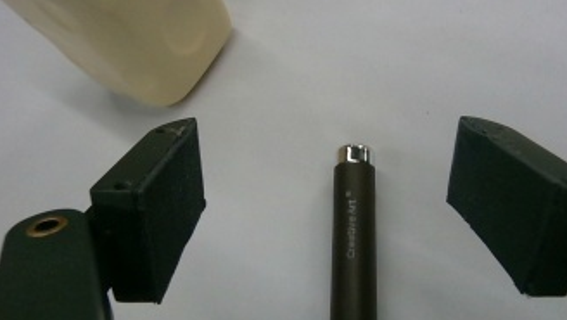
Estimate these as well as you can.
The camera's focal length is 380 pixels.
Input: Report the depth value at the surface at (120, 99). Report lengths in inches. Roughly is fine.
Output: Its depth is about 10 inches.
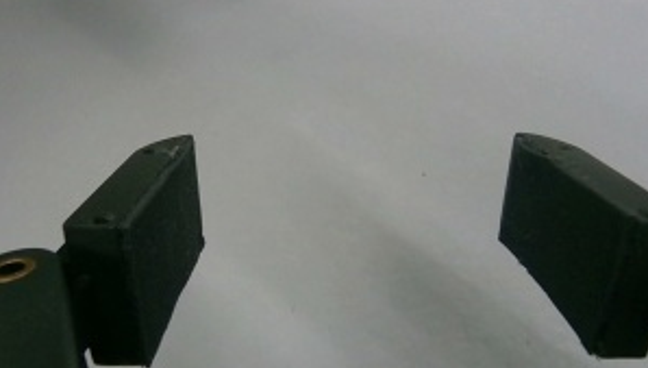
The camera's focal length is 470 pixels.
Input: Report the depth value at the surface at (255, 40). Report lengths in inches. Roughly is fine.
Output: Its depth is about 8 inches.
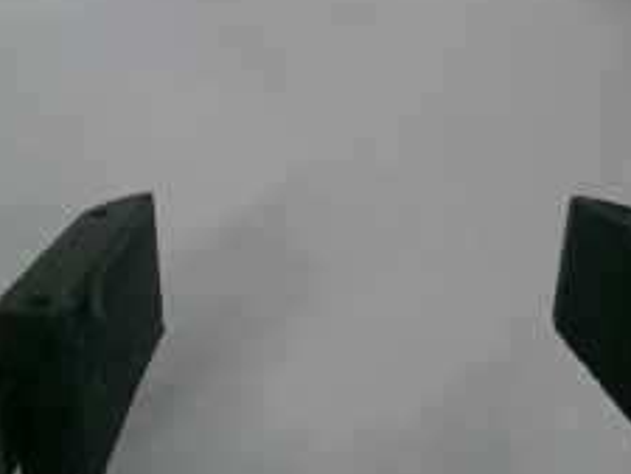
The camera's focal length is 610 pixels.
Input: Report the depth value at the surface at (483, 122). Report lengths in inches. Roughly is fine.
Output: Its depth is about 8 inches.
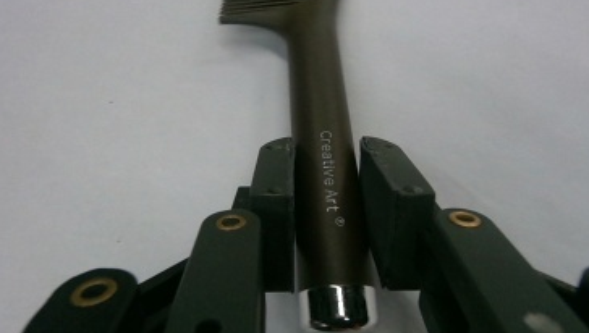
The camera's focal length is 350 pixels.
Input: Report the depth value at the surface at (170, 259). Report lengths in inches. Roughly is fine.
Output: Its depth is about 4 inches.
